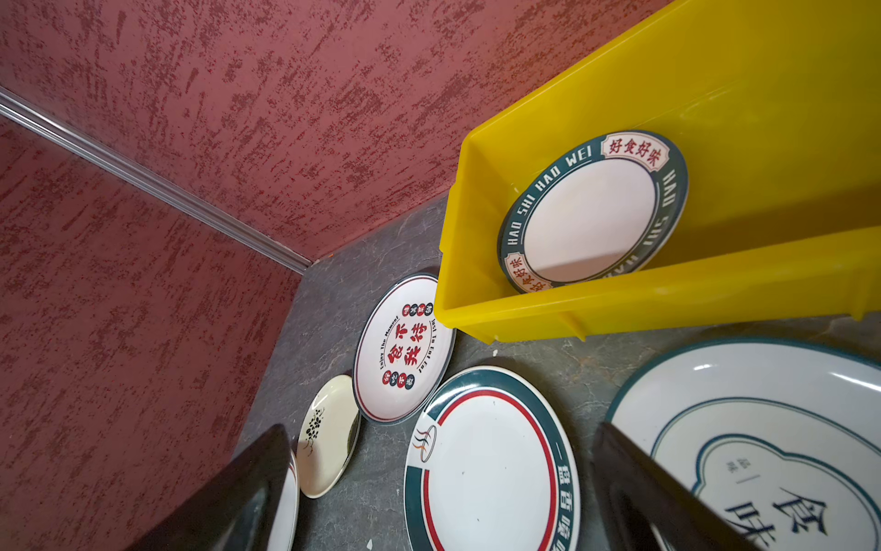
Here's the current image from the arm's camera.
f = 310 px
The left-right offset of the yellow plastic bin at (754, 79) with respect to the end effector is 29.0 centimeters right.
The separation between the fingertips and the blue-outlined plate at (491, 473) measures 23.1 centimeters.
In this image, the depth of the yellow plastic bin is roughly 27.5 centimeters.
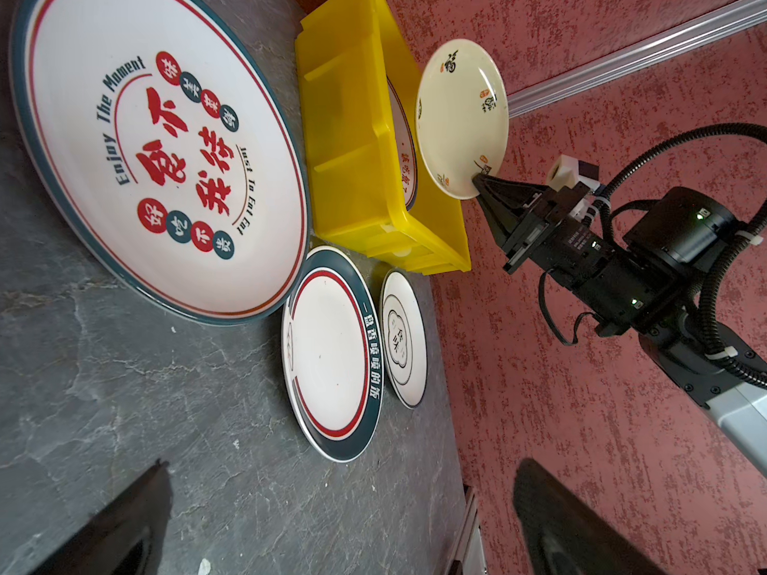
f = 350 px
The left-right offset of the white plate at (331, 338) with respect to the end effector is 0.8 centimeters left.
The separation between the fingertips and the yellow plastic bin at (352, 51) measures 34.9 centimeters.
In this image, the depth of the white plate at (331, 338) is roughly 33.9 centimeters.
